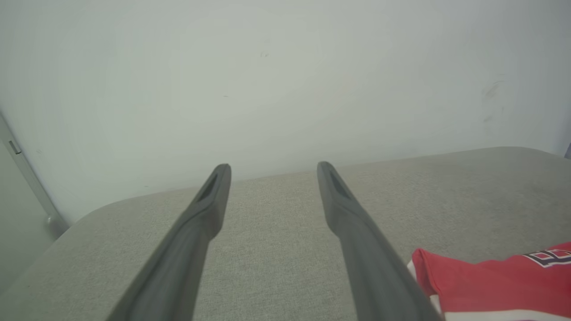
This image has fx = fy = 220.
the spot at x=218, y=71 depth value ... 543 mm
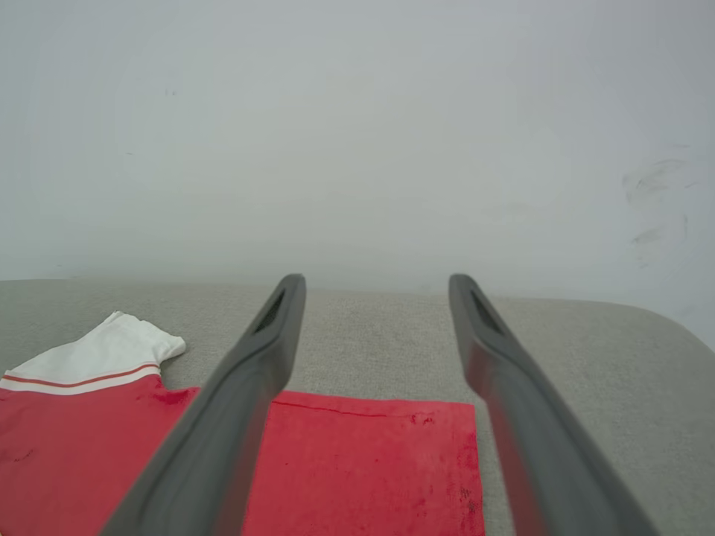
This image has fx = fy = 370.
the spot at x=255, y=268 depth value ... 711 mm
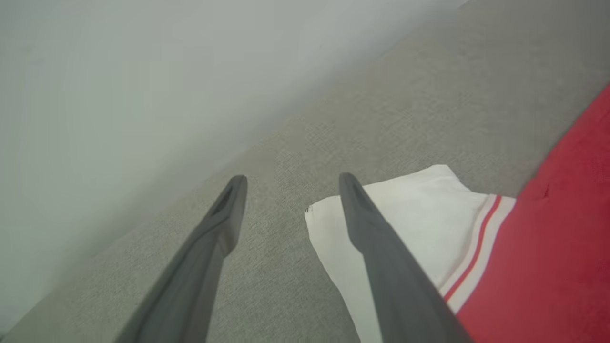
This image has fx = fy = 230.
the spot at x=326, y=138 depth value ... 280 mm
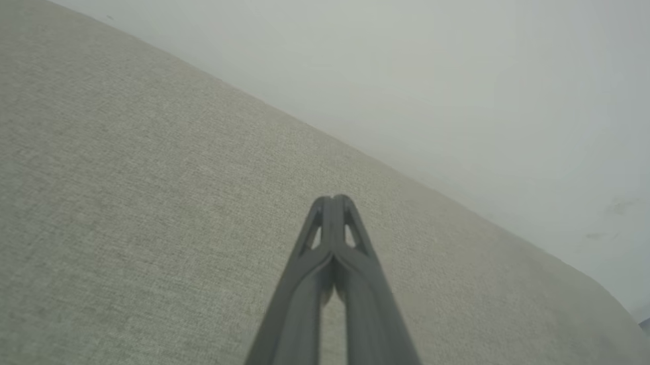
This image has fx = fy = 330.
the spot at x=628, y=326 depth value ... 449 mm
